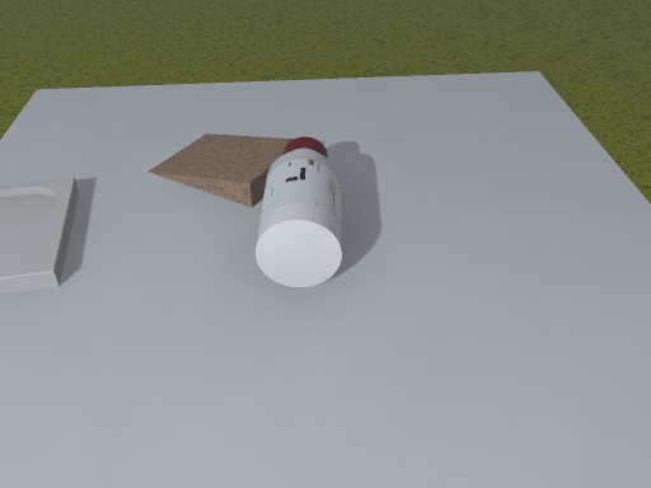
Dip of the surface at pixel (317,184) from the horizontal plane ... 25 degrees
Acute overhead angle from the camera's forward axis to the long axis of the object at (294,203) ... 1 degree
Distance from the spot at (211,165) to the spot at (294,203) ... 4.9 inches
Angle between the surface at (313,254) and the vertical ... 0 degrees
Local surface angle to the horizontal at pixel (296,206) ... 2 degrees
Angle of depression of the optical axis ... 38 degrees
